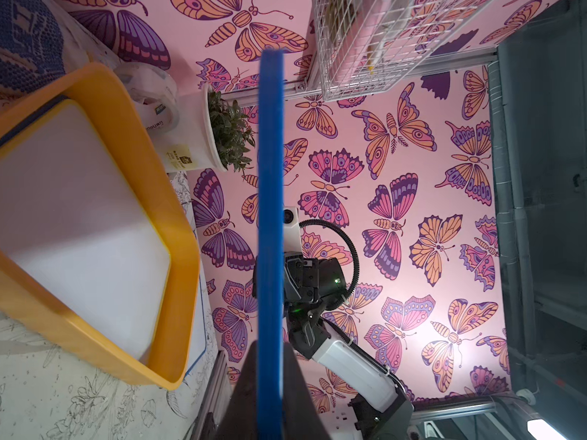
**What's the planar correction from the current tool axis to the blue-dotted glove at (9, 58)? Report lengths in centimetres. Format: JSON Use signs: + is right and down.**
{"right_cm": -24.9, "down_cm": -10.7}

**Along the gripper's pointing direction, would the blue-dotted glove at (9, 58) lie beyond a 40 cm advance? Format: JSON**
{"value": false}

